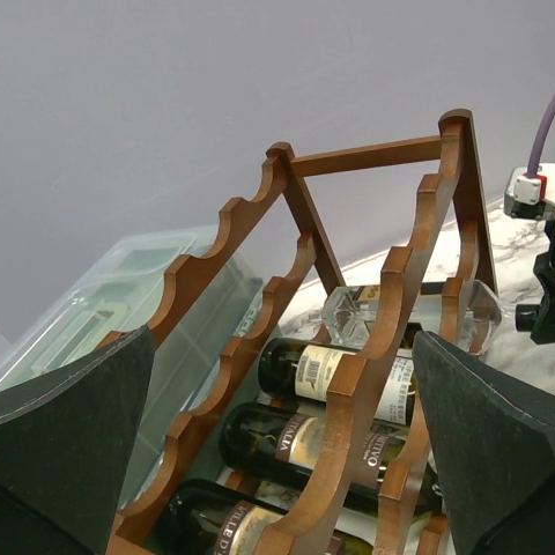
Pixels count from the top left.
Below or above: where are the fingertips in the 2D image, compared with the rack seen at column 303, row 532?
Above.
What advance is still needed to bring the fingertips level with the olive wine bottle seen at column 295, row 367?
17.2 cm.
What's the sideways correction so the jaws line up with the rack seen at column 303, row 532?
0.7 cm to the right.
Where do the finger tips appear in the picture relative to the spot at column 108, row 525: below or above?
Above.
